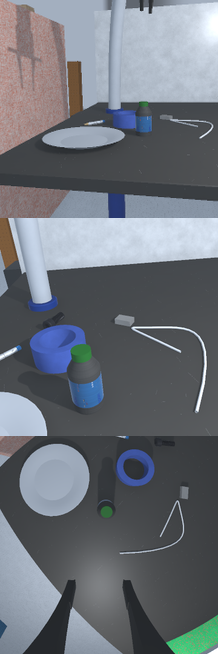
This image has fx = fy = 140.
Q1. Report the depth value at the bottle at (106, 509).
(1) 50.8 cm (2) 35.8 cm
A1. 2

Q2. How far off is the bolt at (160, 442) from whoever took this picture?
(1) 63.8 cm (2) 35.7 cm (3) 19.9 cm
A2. 2

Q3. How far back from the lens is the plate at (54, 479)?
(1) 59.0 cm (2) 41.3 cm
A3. 2

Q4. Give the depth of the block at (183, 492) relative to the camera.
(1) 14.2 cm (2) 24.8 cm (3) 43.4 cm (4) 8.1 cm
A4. 3

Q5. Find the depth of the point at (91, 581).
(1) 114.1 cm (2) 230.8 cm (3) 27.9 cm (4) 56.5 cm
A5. 4

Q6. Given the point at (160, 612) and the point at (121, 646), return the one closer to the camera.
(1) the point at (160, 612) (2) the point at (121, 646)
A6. 1

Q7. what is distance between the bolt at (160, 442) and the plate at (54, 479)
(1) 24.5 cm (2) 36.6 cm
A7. 2

